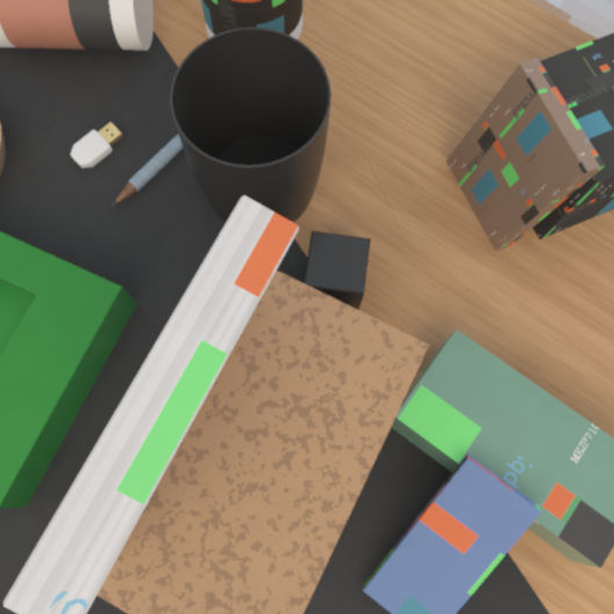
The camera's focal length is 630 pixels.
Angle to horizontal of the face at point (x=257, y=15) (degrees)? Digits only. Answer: 90
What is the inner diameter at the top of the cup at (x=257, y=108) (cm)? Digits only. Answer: 8
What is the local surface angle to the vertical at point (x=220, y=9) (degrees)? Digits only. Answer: 0
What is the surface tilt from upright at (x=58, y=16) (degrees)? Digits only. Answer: 32
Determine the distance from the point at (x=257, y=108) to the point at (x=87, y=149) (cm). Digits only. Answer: 12
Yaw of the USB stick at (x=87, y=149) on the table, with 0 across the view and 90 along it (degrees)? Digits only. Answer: 44
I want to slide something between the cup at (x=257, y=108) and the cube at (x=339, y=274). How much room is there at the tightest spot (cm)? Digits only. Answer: 2
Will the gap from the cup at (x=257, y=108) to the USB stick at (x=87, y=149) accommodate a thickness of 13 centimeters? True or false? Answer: False
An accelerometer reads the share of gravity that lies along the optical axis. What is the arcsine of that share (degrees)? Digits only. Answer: 74
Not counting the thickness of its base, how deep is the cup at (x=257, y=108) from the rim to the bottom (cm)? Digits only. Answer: 10
